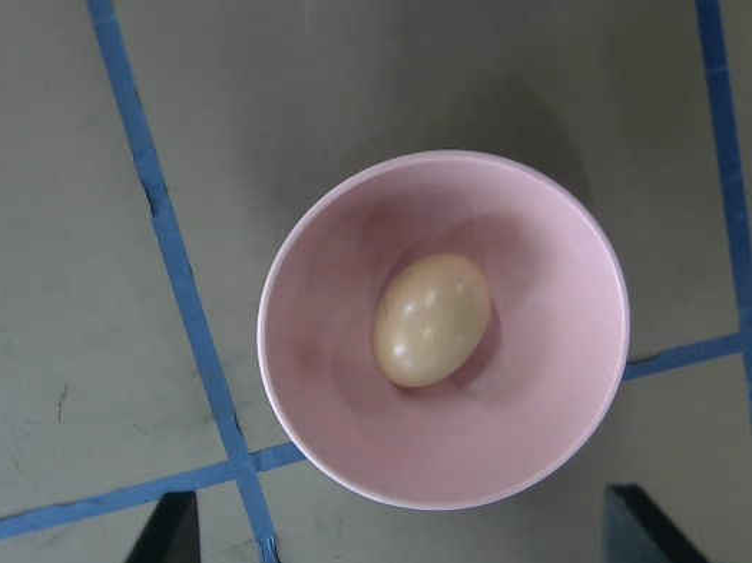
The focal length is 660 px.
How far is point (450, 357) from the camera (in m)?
0.265
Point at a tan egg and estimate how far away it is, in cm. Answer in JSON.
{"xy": [433, 313], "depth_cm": 26.4}
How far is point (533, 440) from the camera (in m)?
0.260
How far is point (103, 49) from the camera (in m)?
0.267
